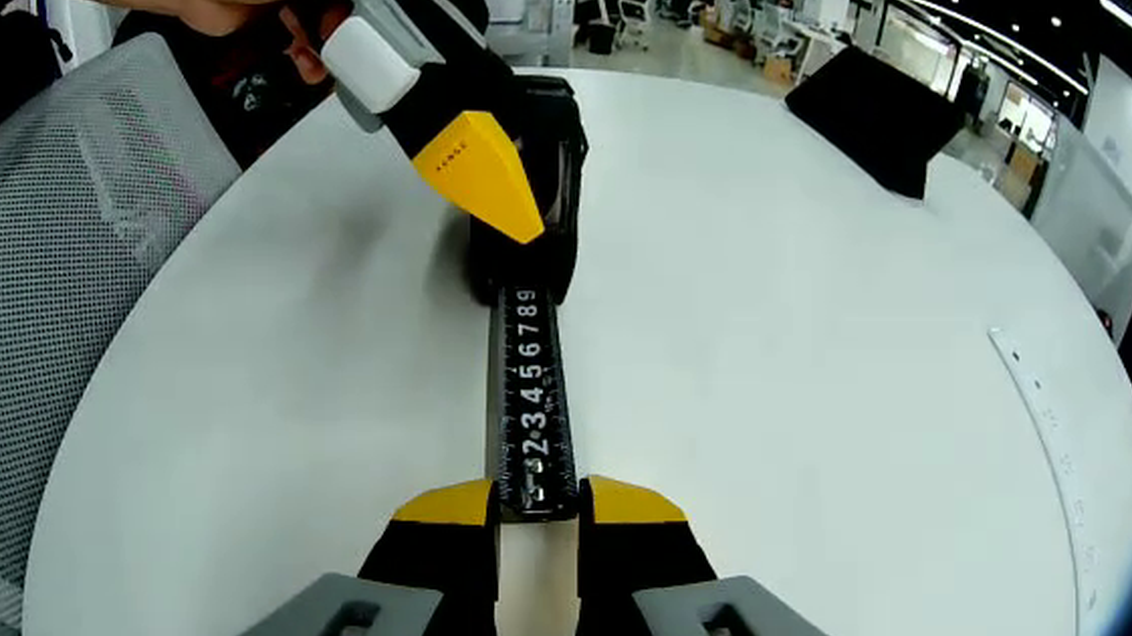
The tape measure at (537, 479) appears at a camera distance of 4.4 in.
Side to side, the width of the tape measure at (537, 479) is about 0.8 in.
